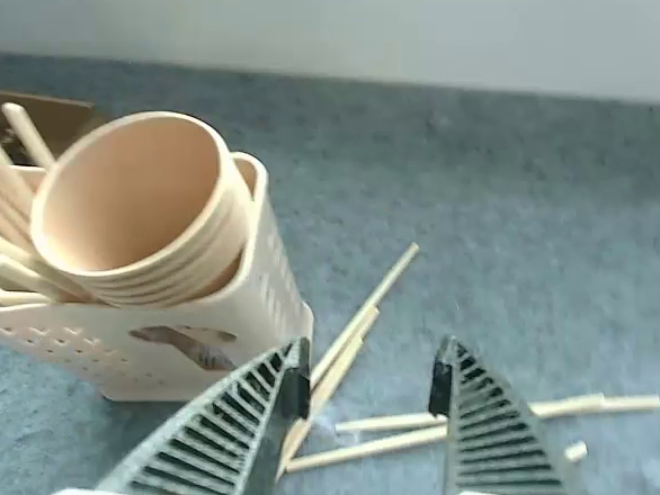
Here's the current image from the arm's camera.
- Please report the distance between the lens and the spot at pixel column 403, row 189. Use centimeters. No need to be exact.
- 40 cm
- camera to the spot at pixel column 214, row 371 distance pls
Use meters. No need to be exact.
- 0.28 m
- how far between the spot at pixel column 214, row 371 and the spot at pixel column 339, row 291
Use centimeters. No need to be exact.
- 11 cm
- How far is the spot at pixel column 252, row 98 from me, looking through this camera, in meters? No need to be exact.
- 0.48 m
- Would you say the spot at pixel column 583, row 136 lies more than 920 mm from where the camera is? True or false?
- false
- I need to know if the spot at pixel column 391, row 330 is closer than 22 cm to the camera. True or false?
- false
